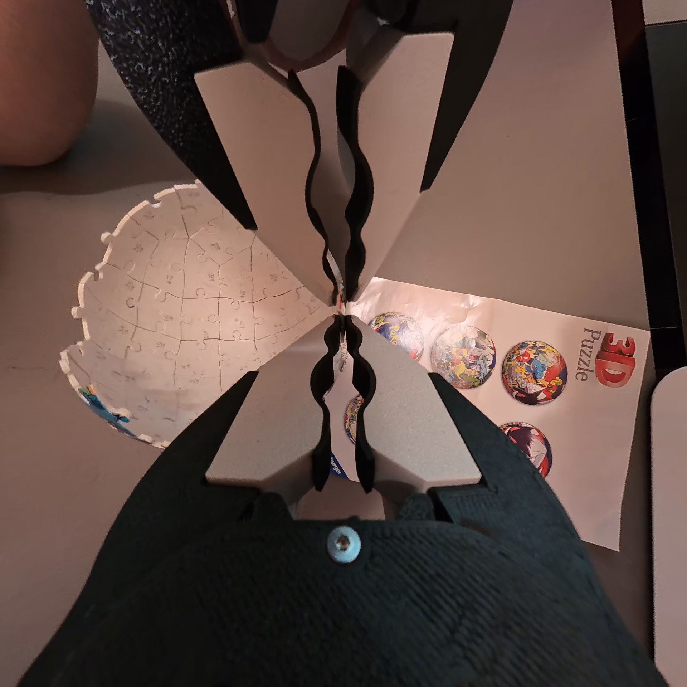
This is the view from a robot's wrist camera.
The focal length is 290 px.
What's the distance to the point at (653, 426) from the camera position in inches?
7.6 inches

If you stretched a string from the point at (377, 98) straight to the point at (335, 43), how long would it be in inches?
1.4 inches

camera to the point at (377, 98) distance pls
Answer in inches.
3.1 inches

How far does the point at (351, 287) sit from the point at (116, 350) in inches?
4.9 inches

What's the camera's distance to the point at (351, 287) in inches?
5.4 inches

Estimate, in the real 3D scene, the distance from the point at (159, 107) to the point at (653, 426). Answer in inches.
11.9 inches

Tell me the distance from the viewpoint to the point at (116, 350). Answer in inches.
5.8 inches

